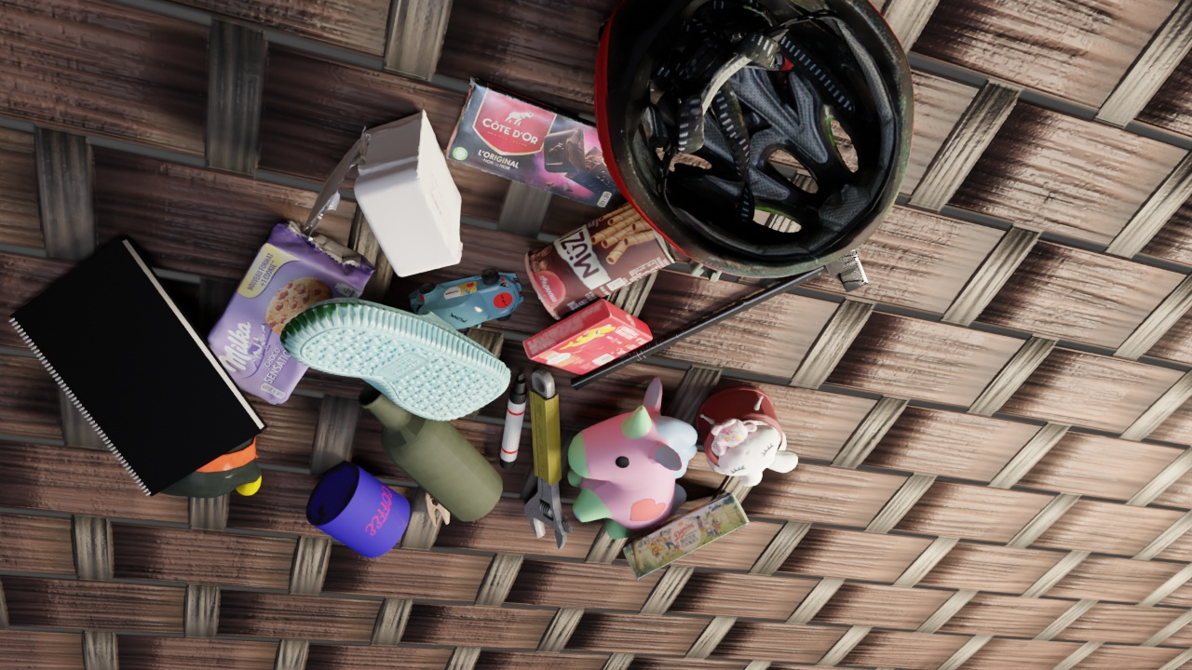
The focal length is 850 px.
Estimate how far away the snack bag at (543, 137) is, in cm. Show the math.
Opposite edges: (452, 132), (619, 192)
Real size ~ 15.1 cm
Apparent size = sqrt((619 - 452)**2 + (192 - 132)**2) = 177 px
Depth = focal length * real size / apparent size = 850 * 15.1 / 177 = 72.5 cm
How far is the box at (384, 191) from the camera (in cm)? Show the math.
Opposite edges: (402, 118), (401, 277)
Real size ~ 12.9 cm
Apparent size = sqrt((402 - 401)**2 + (277 - 118)**2) = 159 px
Depth = focal length * real size / apparent size = 850 * 12.9 / 159 = 69.0 cm
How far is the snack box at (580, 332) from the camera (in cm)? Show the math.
Opposite edges: (538, 362), (633, 315)
Real size ~ 10.4 cm
Apparent size = sqrt((633 - 538)**2 + (362 - 315)**2) = 106 px
Depth = focal length * real size / apparent size = 850 * 10.4 / 106 = 83.4 cm
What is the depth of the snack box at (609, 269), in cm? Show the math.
Opposite edges: (534, 290), (655, 231)
Real size ~ 12.3 cm
Apparent size = sqrt((655 - 534)**2 + (290 - 231)**2) = 135 px
Depth = focal length * real size / apparent size = 850 * 12.3 / 135 = 77.4 cm
